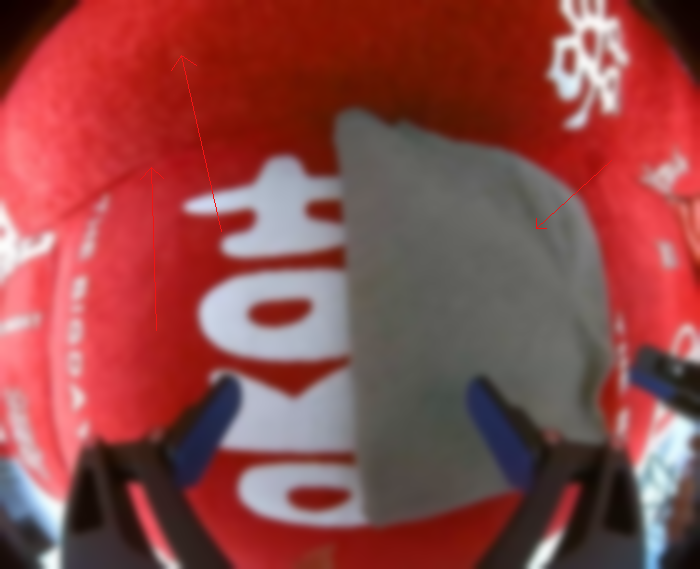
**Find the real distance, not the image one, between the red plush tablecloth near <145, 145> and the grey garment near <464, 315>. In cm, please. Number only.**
30.9

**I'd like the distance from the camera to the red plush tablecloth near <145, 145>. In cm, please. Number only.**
17.5

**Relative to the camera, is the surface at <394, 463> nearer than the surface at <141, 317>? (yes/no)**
yes

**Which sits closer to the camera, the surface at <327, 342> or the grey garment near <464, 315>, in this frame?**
grey garment near <464, 315>

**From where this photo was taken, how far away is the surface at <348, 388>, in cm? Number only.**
17.2

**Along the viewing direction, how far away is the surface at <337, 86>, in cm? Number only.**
16.8

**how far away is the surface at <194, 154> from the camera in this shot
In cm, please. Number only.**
22.4

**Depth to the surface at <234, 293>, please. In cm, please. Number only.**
19.2

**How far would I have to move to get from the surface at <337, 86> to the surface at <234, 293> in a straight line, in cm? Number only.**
18.3

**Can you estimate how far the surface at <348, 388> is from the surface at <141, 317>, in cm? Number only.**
19.1

